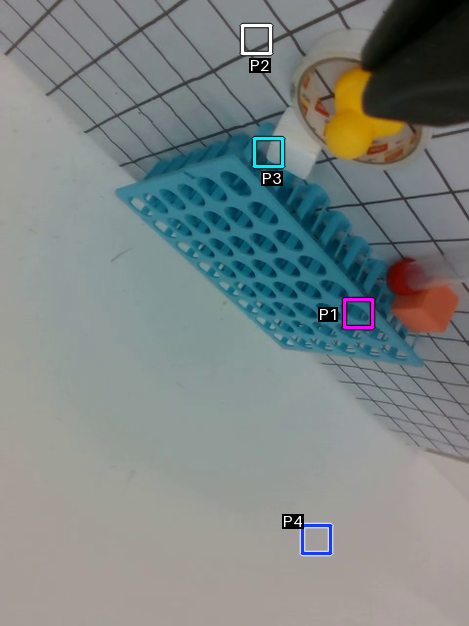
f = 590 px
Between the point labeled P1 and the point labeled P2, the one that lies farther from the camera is the point labeled P1.
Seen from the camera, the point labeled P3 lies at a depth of 0.407 m.
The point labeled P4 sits 0.806 m from the camera.
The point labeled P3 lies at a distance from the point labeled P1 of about 0.167 m.
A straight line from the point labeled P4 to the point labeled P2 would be 0.649 m long.
